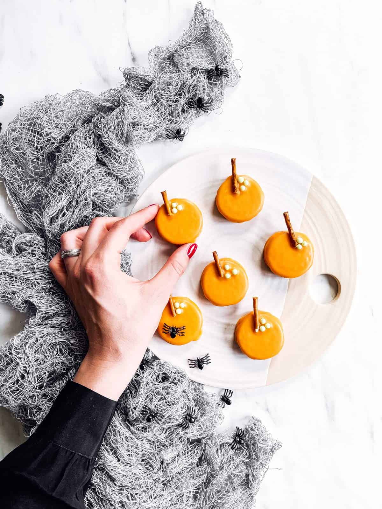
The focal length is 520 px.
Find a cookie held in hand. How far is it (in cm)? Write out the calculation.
Position in the image: (179, 220)
Edge pixels: (162, 191), (194, 241)
Span in pixels = √((194 - 162)² + (241 - 191)²) = 59 px
Real span ≈ 6.0 cm
Depth = focal length · real span / span in pixels = 520 · 6.0 / 59 = 52.9 cm
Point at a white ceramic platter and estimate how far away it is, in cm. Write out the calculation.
Position in the image: (249, 252)
Edge pixels: (236, 149), (269, 383)
Span in pixels = √((269 - 236)² + (383 - 149)²) = 236 px
Real span ≈ 24.8 cm
Depth = focal length · real span / span in pixels = 520 · 24.8 / 236 = 54.6 cm
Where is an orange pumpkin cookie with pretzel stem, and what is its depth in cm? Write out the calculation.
Position in the image: (289, 252)
Edge pixels: (284, 212), (294, 277)
Span in pixels = √((294 - 284)² + (277 - 212)²) = 66 px
Real span ≈ 6.5 cm
Depth = focal length · real span / span in pixels = 520 · 6.5 / 66 = 51.2 cm
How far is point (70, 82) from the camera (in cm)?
56.0
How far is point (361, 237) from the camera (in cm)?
55.7
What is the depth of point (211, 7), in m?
0.554
